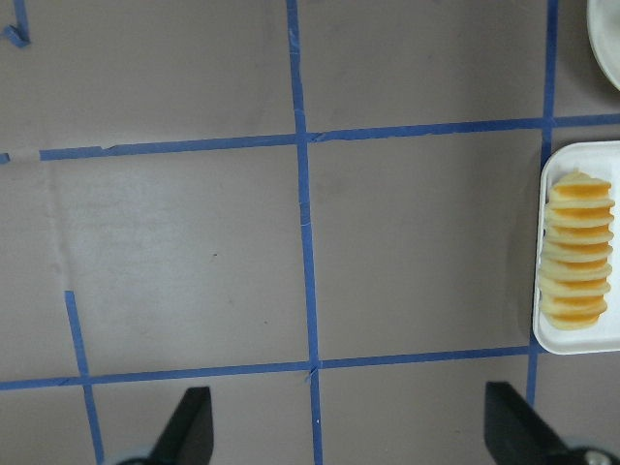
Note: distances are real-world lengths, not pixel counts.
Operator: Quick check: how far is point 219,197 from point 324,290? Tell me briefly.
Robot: Around 14.2 cm.
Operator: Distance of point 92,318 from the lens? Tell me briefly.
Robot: 46.7 cm from the camera.
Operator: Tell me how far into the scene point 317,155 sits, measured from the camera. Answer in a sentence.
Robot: I'd estimate 43.6 cm.
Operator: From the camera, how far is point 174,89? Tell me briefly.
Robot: 41.9 cm from the camera.
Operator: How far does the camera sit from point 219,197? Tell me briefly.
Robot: Roughly 44.3 cm.
